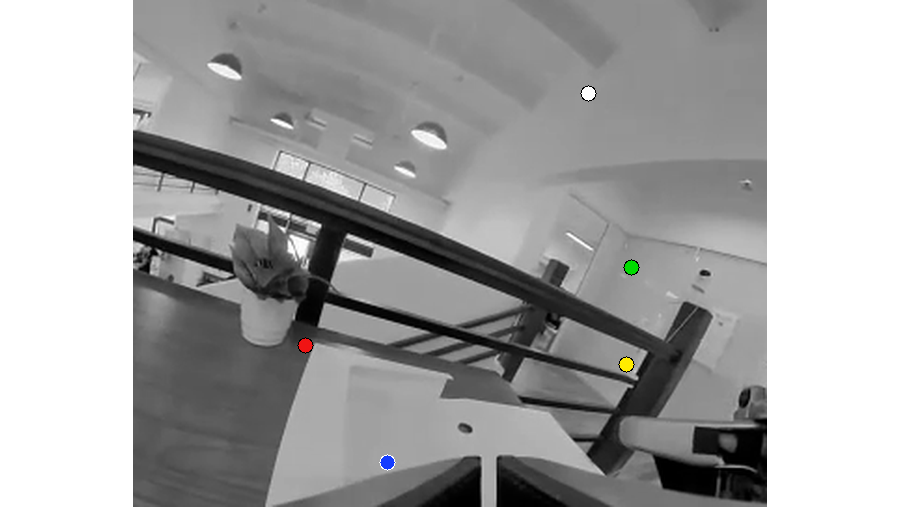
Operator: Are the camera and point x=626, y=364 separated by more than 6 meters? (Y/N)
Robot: N.
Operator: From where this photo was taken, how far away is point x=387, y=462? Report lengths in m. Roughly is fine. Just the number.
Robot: 0.3
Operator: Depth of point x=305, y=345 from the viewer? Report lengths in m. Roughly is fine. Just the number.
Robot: 0.5
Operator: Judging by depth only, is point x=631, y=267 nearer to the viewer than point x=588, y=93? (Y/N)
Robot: N.
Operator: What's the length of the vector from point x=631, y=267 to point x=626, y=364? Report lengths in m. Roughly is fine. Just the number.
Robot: 1.5
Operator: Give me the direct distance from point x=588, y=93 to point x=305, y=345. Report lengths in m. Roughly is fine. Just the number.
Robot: 3.6
